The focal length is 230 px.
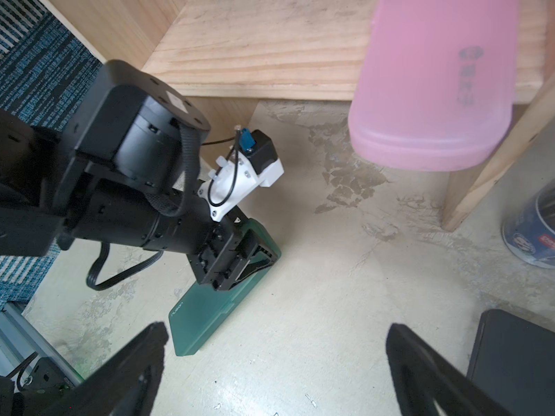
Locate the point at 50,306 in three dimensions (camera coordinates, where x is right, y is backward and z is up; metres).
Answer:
(-0.477, -0.486, -0.193)

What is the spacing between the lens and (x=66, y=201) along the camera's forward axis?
0.14m

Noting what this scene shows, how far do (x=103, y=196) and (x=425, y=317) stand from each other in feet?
1.12

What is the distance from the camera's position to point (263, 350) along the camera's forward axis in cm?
32.0

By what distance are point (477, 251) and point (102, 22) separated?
0.49m

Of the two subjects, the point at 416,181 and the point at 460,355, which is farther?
the point at 416,181

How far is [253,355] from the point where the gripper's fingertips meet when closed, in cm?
26.7

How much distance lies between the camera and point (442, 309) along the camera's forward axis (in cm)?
27.6

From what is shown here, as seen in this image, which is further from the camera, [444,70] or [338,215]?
[338,215]

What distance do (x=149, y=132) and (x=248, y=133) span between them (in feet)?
0.35

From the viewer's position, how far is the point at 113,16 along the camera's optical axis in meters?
0.26

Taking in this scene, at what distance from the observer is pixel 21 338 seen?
475 mm

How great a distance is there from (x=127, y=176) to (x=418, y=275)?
1.076ft

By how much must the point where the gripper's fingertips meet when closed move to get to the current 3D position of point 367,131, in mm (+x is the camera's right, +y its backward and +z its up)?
(50, -34, 89)

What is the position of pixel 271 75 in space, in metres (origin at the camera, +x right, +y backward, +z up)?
(-0.006, -0.208, 0.111)

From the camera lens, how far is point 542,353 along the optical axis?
0.725 ft

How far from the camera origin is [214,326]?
1.062 ft

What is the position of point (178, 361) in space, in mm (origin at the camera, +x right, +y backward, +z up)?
(-149, -352, -215)

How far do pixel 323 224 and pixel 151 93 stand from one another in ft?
0.92

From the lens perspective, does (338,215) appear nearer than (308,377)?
No

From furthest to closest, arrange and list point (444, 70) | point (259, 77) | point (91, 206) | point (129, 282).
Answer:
1. point (129, 282)
2. point (259, 77)
3. point (91, 206)
4. point (444, 70)

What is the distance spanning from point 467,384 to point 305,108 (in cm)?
47.5

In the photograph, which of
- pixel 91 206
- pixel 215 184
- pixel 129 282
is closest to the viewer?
pixel 91 206

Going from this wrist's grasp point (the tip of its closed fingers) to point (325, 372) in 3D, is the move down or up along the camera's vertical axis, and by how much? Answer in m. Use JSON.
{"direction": "down", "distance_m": 0.138}

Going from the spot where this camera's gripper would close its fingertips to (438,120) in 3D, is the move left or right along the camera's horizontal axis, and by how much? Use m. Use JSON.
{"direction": "right", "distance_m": 0.080}

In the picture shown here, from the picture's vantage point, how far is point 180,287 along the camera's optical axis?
402mm

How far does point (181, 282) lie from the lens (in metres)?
0.41
